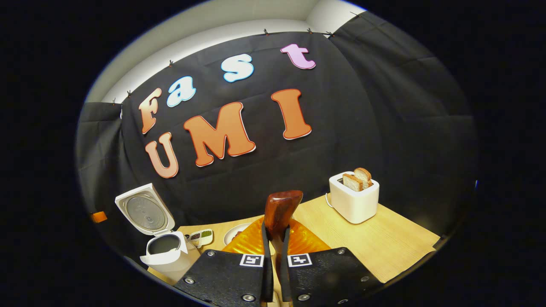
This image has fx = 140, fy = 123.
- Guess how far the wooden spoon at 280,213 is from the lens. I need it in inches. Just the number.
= 4.0
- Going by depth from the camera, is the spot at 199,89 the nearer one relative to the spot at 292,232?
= Nope.
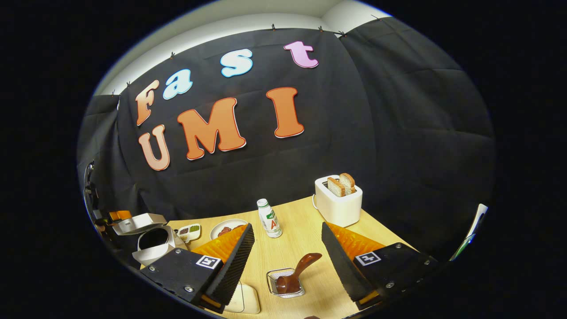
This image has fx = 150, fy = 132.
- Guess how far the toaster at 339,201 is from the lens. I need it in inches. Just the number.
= 15.9
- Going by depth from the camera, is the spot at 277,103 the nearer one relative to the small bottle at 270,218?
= Nope.
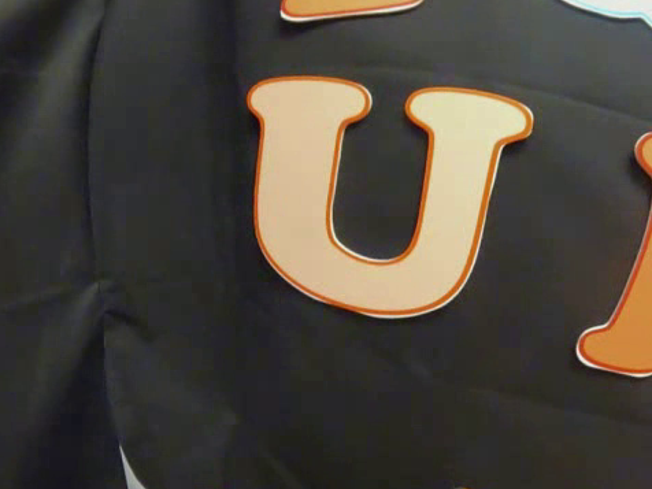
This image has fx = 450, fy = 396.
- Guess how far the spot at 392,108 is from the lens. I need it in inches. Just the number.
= 18.4
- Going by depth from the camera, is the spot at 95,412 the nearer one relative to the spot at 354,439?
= Nope.
